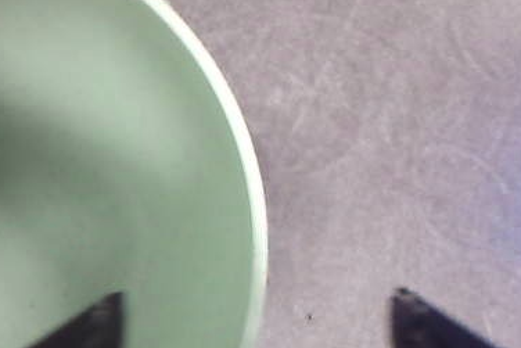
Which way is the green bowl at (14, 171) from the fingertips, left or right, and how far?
left: 0.092m
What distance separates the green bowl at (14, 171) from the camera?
0.237m
